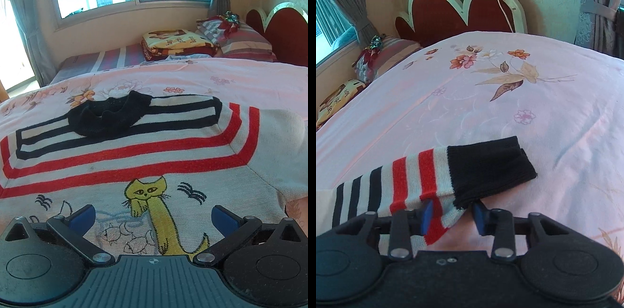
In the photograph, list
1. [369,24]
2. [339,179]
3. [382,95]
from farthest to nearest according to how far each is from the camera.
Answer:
[369,24]
[382,95]
[339,179]

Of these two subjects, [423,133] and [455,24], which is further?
[455,24]

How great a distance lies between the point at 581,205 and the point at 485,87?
198 millimetres

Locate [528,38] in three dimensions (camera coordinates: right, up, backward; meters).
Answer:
(0.148, 0.276, -0.343)

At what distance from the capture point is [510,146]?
155 millimetres

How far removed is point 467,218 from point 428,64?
351 mm

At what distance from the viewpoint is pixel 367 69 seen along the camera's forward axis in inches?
38.66

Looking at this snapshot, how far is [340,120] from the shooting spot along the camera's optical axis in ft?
1.062

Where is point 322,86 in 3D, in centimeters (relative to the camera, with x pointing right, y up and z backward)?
(-140.5, 68.7, -116.6)

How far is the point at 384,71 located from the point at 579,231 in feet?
4.071

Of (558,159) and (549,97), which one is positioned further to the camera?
(549,97)

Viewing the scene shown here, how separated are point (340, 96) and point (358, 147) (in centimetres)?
117.0

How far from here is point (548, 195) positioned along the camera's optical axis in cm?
13.3

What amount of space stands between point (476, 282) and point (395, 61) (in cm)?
125.1

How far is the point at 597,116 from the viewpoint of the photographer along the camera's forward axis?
168mm

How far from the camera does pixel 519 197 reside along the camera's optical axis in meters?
0.138

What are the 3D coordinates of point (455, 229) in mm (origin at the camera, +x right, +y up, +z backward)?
(-11, -59, -129)

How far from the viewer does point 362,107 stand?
32.1 centimetres

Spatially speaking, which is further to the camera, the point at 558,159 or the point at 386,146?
the point at 386,146

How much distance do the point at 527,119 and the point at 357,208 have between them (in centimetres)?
20.1

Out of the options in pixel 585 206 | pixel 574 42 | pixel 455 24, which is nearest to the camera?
pixel 585 206

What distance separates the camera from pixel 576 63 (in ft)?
0.802

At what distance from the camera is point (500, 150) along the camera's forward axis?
0.153m
